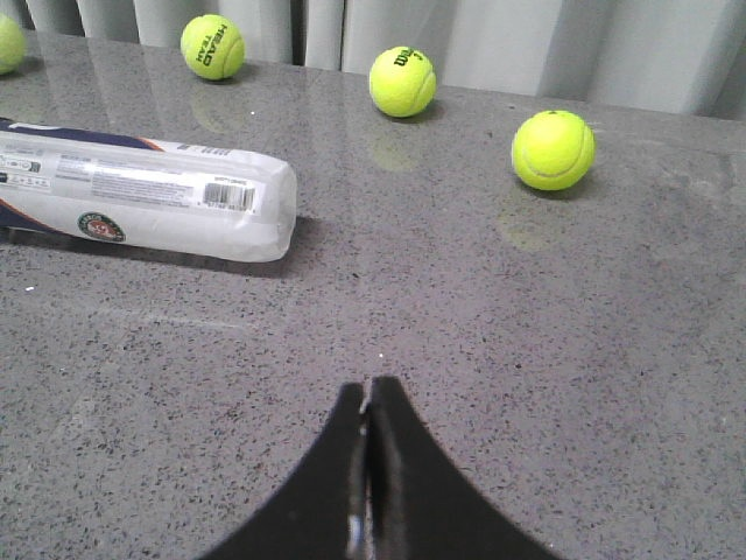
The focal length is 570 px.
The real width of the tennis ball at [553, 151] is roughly 6 centimetres.
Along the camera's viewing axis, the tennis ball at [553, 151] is 47 centimetres out.
